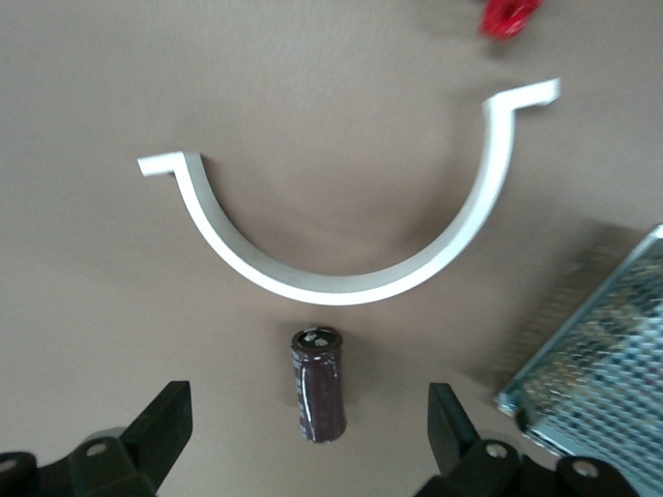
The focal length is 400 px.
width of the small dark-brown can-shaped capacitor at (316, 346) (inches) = 1
